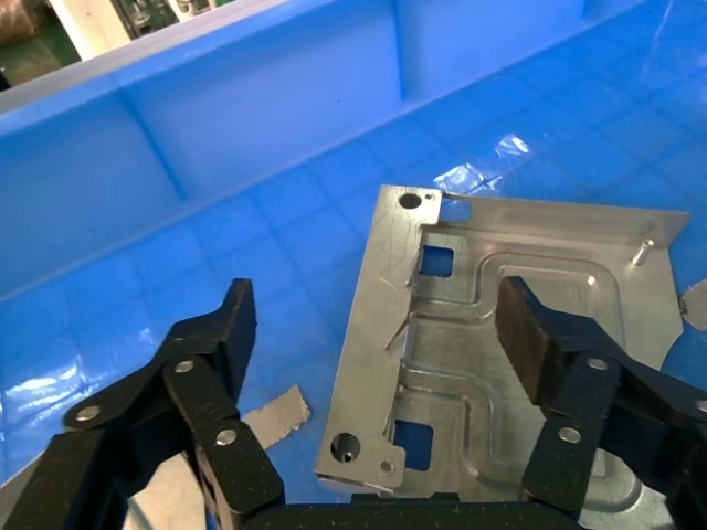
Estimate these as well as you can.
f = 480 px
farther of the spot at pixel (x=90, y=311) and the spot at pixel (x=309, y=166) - The spot at pixel (x=309, y=166).
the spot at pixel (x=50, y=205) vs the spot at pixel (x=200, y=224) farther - The spot at pixel (x=200, y=224).
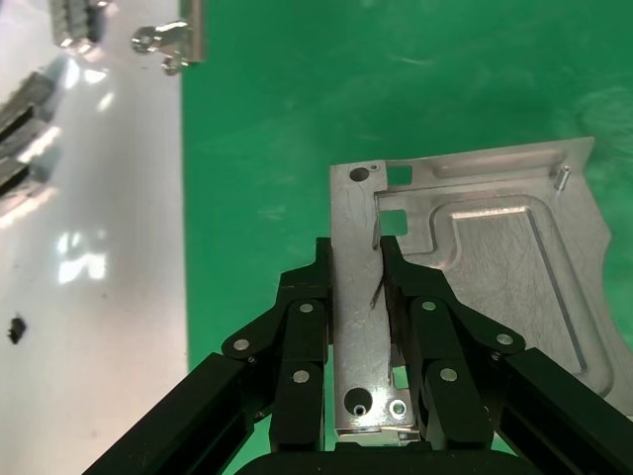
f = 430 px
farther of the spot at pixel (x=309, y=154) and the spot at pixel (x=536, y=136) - The spot at pixel (x=309, y=154).
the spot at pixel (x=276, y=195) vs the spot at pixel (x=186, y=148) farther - The spot at pixel (x=186, y=148).
